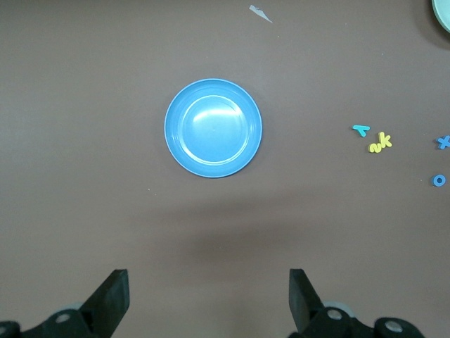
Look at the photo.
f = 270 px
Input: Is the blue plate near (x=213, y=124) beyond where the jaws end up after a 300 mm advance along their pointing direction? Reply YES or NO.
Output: YES
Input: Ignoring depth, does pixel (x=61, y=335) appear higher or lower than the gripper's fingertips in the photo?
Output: lower
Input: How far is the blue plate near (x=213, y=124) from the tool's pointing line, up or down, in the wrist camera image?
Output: 124 mm up
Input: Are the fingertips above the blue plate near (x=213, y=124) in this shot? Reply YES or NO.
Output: NO
